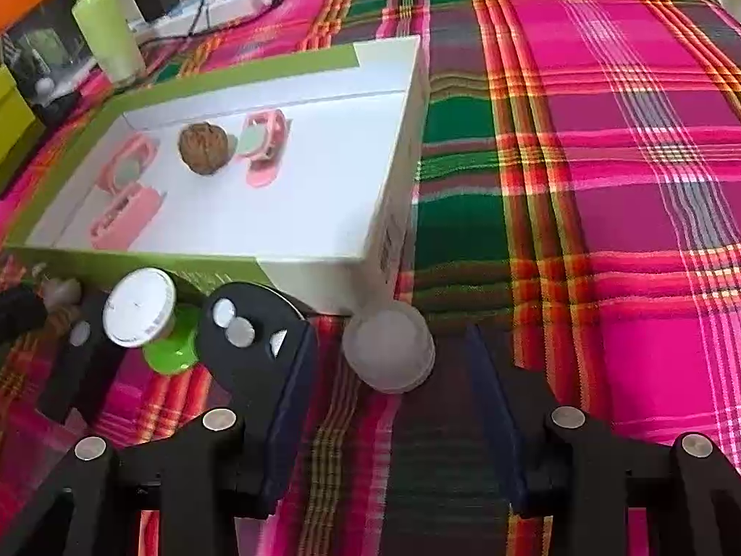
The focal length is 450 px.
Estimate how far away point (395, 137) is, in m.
0.169
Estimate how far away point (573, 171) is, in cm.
18.3
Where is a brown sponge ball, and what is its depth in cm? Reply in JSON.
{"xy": [203, 146], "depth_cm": 22.6}
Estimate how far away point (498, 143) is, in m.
0.206
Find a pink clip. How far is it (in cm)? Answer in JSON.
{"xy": [264, 159], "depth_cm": 21.8}
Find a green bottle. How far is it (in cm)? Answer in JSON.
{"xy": [99, 14], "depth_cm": 34.7}
